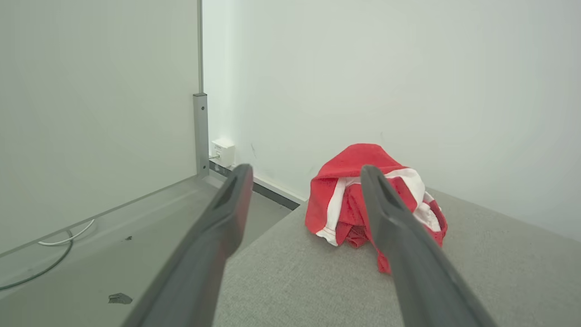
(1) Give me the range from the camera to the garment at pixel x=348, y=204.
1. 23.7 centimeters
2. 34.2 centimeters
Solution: 2.
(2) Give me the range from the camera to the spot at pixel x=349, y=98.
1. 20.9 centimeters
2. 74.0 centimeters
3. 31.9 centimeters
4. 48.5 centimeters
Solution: 2.
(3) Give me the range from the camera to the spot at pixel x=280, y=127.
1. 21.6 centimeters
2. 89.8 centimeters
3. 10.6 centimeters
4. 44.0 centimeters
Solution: 2.
